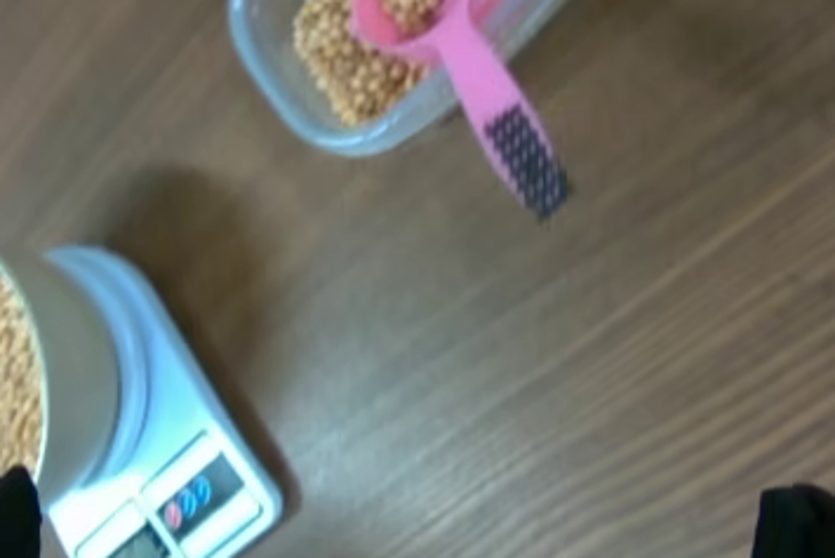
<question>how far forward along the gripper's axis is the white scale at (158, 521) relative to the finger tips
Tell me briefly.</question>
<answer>Roughly 10.0 in ahead of the tips.</answer>
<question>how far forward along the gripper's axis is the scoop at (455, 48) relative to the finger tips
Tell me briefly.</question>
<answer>Roughly 8.5 in ahead of the tips.</answer>
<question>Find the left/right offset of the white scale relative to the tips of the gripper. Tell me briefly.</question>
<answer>Probably 5.7 in left.</answer>
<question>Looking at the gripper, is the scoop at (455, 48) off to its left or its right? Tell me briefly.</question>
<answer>The scoop at (455, 48)? right.</answer>
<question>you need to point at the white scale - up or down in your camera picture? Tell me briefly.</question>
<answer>Direction: down.</answer>
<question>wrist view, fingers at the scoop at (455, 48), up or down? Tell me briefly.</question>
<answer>Shift up, then it points at the scoop at (455, 48).</answer>
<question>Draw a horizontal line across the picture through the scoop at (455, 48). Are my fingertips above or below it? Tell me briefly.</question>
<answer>The fingertips appear below the scoop at (455, 48) in the picture.</answer>
